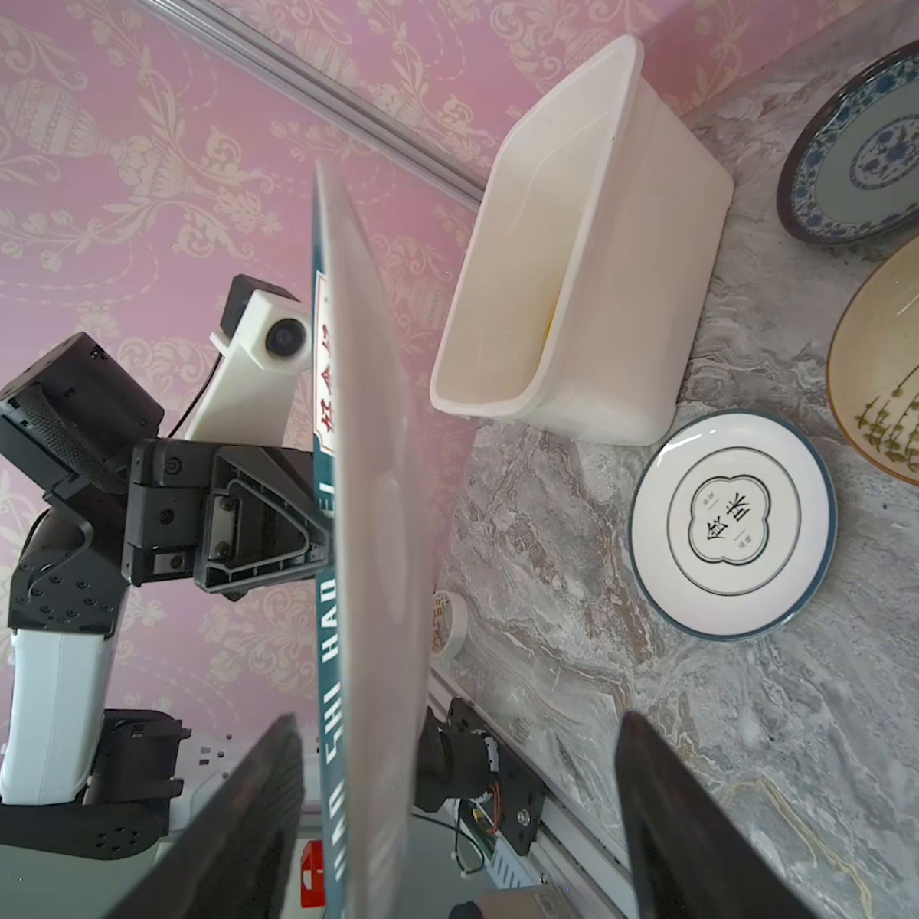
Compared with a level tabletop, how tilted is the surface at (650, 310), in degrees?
84°
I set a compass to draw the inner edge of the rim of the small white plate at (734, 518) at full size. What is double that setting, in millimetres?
163 millimetres
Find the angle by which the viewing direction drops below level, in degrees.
27°
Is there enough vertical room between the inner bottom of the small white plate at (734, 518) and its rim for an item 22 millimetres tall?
No
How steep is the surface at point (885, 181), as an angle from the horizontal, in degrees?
1°
